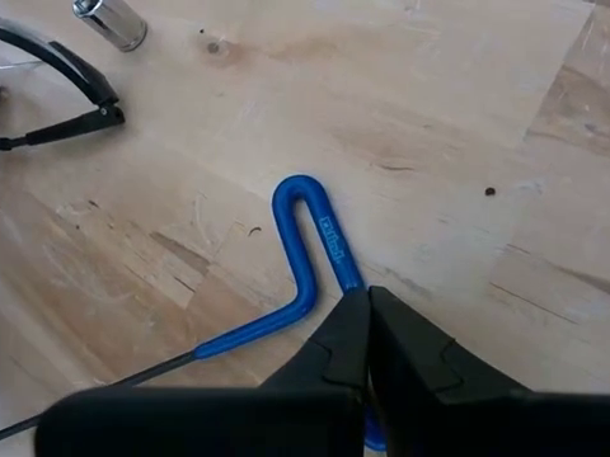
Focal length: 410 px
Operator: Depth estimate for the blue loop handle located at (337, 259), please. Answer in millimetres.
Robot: 90mm
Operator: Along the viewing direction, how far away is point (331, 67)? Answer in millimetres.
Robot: 100mm
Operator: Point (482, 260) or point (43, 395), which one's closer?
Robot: Point (482, 260)
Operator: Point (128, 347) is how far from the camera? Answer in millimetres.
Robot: 104mm
